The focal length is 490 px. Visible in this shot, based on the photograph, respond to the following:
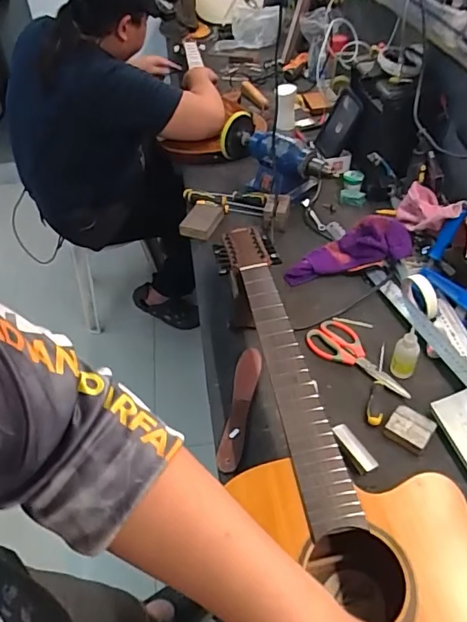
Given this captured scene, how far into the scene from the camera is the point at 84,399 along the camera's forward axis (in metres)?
0.356

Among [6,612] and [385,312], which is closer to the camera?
[6,612]

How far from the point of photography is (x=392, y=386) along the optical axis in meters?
0.802

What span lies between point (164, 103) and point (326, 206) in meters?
0.544

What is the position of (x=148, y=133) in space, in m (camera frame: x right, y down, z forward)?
(-0.250, -0.523, 1.427)

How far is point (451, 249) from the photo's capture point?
94.0cm

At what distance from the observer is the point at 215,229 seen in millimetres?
1156

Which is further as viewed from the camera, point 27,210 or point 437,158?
point 27,210

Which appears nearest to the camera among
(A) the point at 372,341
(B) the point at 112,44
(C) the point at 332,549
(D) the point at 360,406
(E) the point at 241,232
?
(C) the point at 332,549

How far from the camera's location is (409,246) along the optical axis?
974mm

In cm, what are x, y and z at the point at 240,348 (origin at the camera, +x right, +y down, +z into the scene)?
(1.3, 6.7, 89.4)

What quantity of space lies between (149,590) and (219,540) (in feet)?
3.474

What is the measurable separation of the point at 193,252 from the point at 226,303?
0.233 m

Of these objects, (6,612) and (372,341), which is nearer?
(6,612)

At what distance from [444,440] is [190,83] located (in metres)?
1.284

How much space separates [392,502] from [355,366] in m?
0.313

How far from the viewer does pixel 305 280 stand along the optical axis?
39.77 inches

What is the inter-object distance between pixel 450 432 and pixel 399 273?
35.1 cm

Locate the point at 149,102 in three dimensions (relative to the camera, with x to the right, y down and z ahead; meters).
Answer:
(-0.235, -0.580, 1.349)

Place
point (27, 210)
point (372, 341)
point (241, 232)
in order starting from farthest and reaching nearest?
point (27, 210) > point (241, 232) > point (372, 341)

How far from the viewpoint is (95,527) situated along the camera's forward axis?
0.348 meters

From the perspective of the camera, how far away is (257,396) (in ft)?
2.662

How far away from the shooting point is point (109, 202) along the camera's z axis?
1574mm
